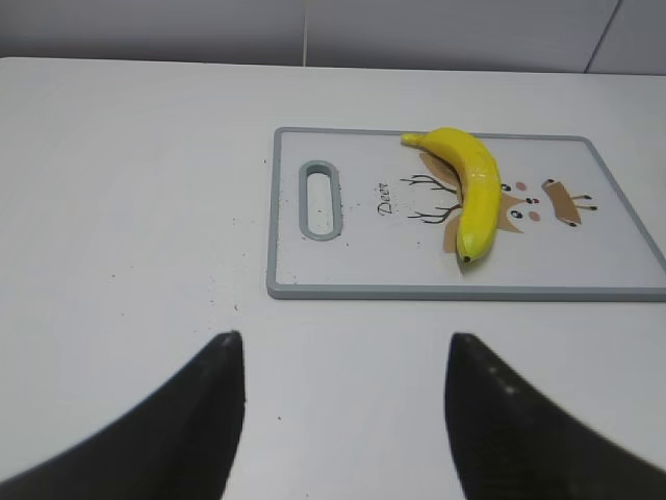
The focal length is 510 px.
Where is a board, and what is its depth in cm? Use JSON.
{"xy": [355, 259], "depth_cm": 44.5}
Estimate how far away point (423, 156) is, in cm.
54.5
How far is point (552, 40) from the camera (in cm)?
66.9
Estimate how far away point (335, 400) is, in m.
0.36
